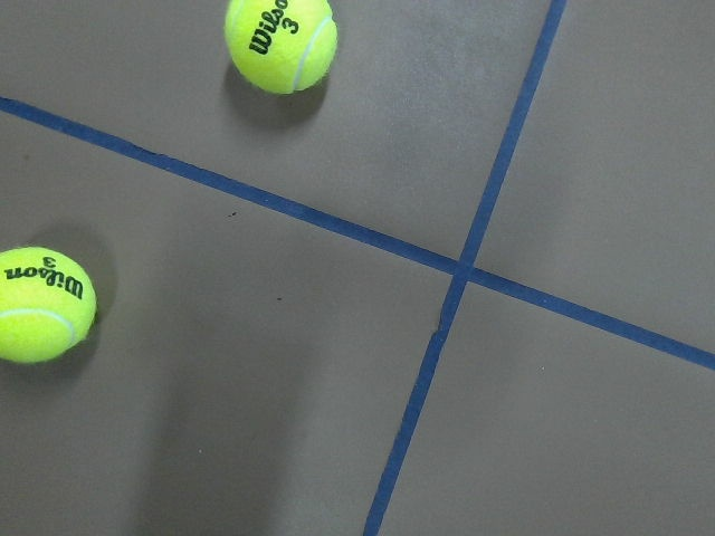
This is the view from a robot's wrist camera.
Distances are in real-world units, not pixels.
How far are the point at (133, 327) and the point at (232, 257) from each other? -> Approximately 8.1 centimetres.
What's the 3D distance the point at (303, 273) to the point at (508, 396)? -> Just about 16.1 centimetres.
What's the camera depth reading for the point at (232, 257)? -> The depth is 34.7 centimetres.
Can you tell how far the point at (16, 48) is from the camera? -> 35.2 centimetres from the camera.
